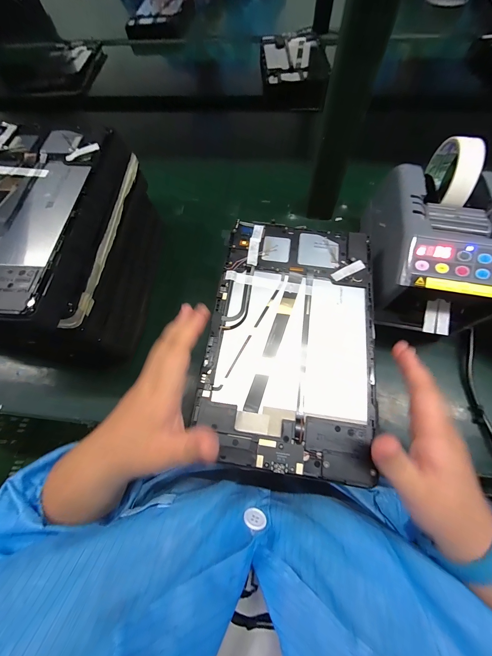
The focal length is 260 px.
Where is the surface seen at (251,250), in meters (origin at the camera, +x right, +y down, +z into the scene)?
(0.005, -0.081, 0.273)

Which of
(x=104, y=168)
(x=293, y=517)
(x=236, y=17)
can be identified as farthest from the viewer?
(x=236, y=17)

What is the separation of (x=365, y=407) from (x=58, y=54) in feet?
3.800

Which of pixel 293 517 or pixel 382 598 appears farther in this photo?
pixel 293 517

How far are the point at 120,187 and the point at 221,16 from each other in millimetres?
1098

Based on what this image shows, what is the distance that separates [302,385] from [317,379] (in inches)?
0.62

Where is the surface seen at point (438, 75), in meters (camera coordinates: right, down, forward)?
(0.656, -0.861, 0.890)

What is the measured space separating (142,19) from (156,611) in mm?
1244

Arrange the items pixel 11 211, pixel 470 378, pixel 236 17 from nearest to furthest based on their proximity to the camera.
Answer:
pixel 11 211 → pixel 470 378 → pixel 236 17

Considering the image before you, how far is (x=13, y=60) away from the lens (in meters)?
0.827

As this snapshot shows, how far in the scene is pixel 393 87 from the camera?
0.954 metres

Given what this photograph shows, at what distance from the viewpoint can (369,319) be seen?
9.71 inches

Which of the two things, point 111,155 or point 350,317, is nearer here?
point 350,317

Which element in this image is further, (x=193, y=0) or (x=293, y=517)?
(x=193, y=0)

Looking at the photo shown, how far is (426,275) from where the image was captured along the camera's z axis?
234mm

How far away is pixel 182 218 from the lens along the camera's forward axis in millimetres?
445

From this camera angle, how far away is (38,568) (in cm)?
15.6

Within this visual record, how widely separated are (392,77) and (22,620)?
145.3cm

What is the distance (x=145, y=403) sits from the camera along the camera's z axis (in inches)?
7.87

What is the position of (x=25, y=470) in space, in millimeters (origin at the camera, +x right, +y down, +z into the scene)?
(-187, 120, 221)

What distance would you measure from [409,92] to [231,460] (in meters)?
1.379

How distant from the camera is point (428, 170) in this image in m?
0.316

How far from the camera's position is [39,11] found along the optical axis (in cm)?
90.0
